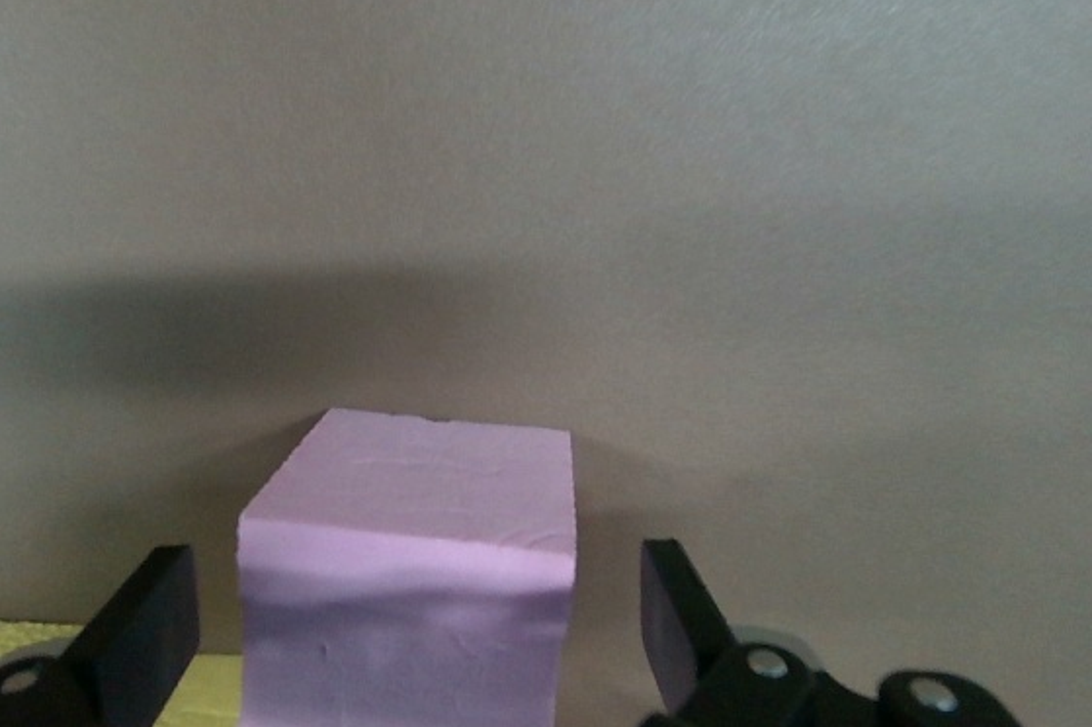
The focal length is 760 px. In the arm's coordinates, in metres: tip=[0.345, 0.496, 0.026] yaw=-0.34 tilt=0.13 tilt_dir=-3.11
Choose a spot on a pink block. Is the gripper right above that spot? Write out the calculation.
Pink block: pixel (411, 628)
Going straight down, the gripper lands at: (421, 551)
Gap right in the picture ≈ 0.002 m
Gap up in the picture ≈ 0.001 m
Picture right, in the arm's axes = (cos(yaw), sin(yaw)) = (cos(-0.34), sin(-0.34)) = (0.943, -0.333)
Picture up, in the arm's axes = (-sin(yaw), cos(yaw)) = (0.333, 0.943)
Move = gap right * picture right + gap up * picture up = 0.002 * (0.943, -0.333) + 0.001 * (0.333, 0.943) = (0.002, 0.000) m
New position = tip + move = (0.345, 0.496) + (0.002, 0.000) = (0.347, 0.496) m
Length of the move = sqrt(0.002^2 + 0.000^2) = 0.002 m
Lined up (within 0.02 m)? 0.002 < 0.02, so yes
